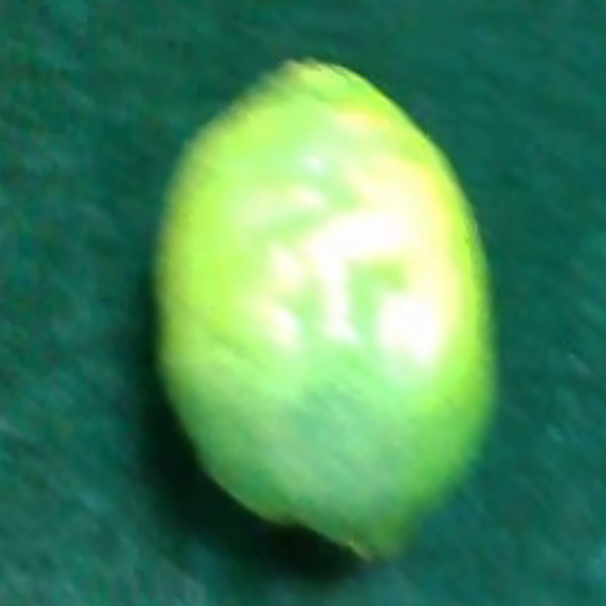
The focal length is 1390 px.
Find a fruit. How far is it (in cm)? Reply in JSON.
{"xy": [322, 304], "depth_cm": 22.8}
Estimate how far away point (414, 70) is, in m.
0.298
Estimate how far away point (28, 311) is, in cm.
27.9
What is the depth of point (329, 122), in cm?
24.0
